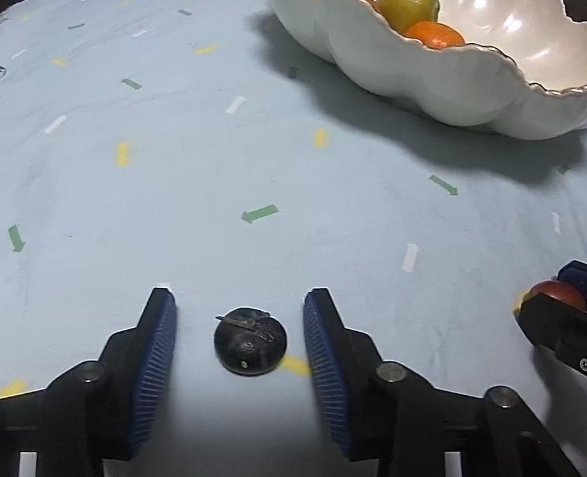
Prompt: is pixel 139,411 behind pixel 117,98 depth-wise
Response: no

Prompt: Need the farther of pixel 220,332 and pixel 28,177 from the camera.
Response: pixel 28,177

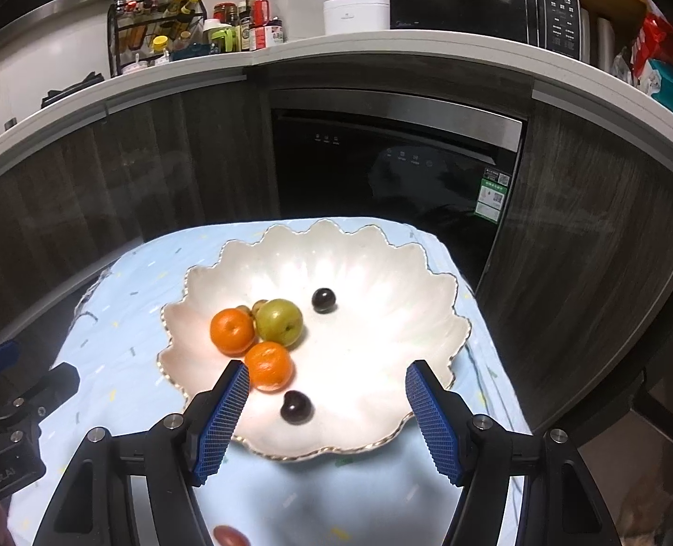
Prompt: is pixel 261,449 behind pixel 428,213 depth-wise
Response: no

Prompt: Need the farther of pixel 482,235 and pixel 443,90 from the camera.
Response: pixel 482,235

